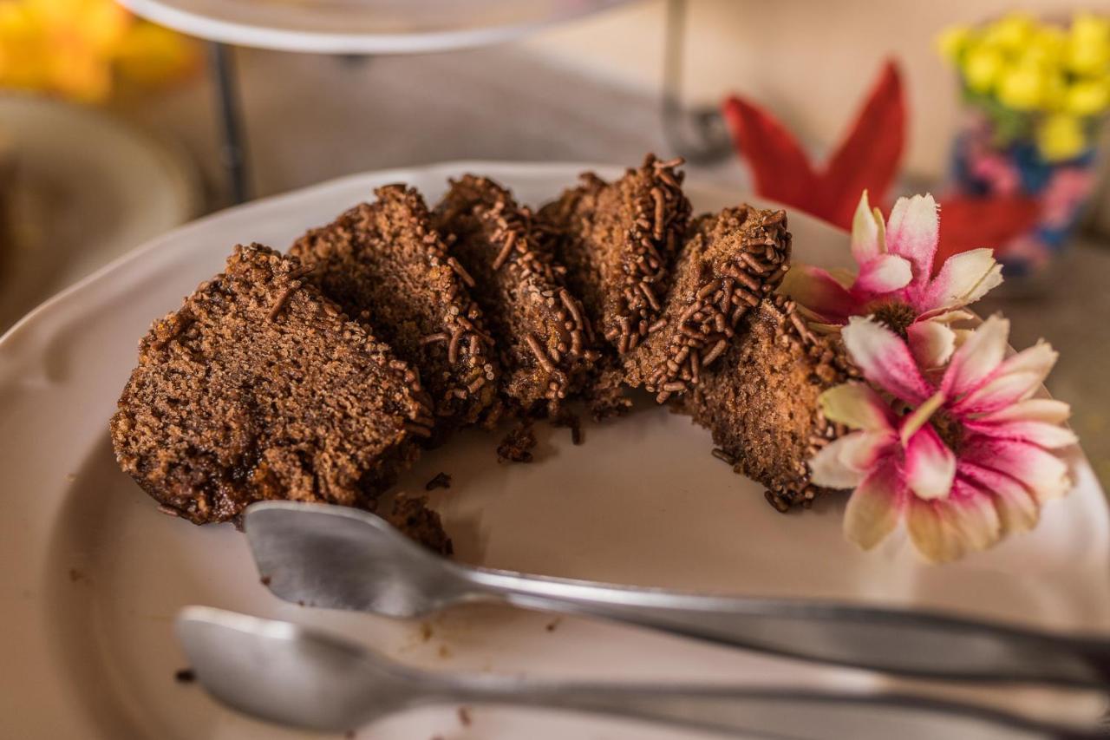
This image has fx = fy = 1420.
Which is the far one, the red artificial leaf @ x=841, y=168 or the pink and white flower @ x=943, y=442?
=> The red artificial leaf.
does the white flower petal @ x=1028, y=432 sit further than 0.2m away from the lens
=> Yes.
